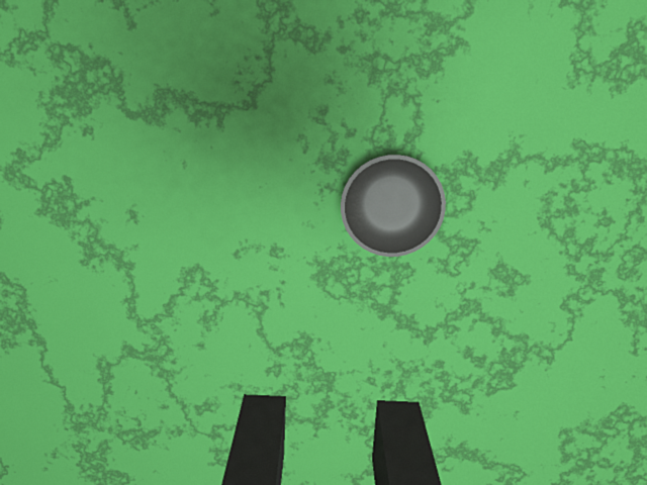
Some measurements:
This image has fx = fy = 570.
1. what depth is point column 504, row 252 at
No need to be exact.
Around 0.45 metres.
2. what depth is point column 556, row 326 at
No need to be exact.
Around 0.47 metres.
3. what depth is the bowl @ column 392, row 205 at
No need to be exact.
Around 0.44 metres.
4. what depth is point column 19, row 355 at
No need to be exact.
Around 0.49 metres.
